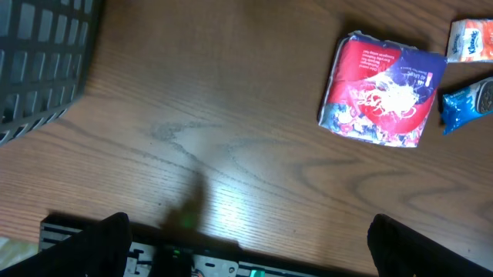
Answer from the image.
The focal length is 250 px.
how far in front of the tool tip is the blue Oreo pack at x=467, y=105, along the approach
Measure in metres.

0.264m.

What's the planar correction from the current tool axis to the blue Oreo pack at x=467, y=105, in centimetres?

Right: 31.0cm, down: 3.8cm.

